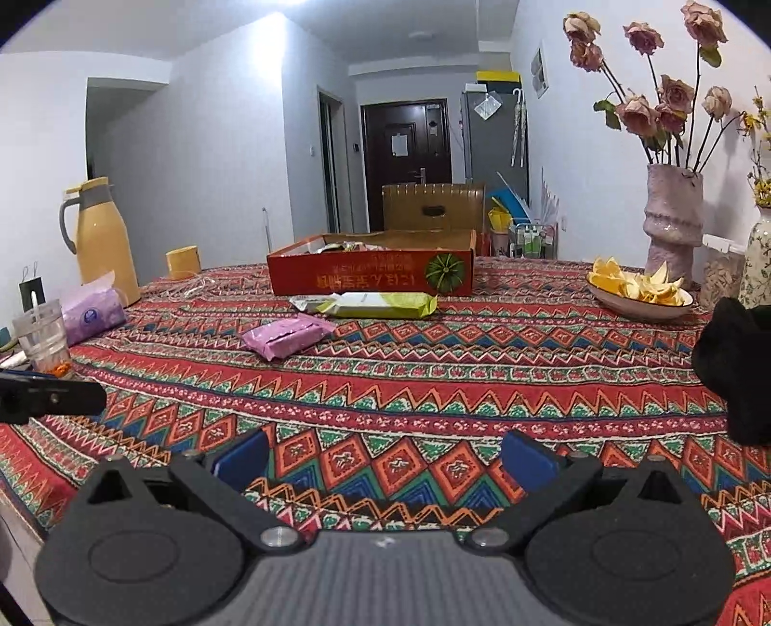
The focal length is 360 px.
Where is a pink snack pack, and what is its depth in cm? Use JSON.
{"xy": [287, 337], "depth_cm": 36.2}
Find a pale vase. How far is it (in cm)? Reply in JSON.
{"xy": [672, 217], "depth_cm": 46.4}
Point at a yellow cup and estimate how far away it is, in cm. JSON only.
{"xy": [183, 261], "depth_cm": 83.7}
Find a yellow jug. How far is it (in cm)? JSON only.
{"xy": [99, 236], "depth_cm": 55.7}
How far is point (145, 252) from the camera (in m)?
3.248
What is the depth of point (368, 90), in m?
3.989
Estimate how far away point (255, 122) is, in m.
2.472
